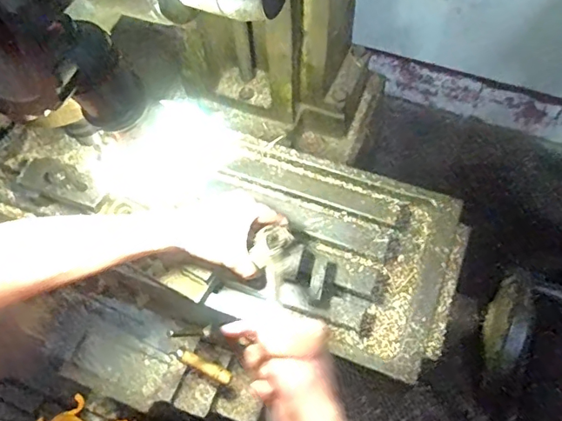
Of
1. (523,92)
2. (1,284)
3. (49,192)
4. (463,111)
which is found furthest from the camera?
(463,111)

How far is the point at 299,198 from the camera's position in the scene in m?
0.66

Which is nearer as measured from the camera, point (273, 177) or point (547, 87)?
point (273, 177)

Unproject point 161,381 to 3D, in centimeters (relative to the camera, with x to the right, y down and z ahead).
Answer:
(-17.1, 24.4, 72.0)

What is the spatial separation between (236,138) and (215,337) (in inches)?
11.84

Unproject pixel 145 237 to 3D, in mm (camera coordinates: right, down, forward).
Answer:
(-135, 26, 502)

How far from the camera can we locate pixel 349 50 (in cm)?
94.1

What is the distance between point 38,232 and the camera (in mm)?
430

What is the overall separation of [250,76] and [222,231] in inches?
17.97

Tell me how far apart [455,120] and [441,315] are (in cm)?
133.9

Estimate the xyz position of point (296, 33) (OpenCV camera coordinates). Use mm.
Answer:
(24, -276, 786)

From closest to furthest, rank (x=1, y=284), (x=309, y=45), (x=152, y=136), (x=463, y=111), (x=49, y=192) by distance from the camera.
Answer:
(x=1, y=284) → (x=49, y=192) → (x=152, y=136) → (x=309, y=45) → (x=463, y=111)

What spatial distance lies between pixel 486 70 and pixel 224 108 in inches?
38.35

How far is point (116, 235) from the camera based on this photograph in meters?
0.48

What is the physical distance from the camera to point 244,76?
0.91 metres

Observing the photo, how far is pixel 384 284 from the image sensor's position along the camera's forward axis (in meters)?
0.62

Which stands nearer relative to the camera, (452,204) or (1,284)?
(1,284)

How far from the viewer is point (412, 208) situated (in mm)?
664

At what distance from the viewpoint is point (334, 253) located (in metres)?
0.62

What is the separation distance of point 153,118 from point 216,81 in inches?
9.78

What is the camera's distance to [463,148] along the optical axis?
1.53 m

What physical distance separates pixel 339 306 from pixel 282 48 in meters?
0.41
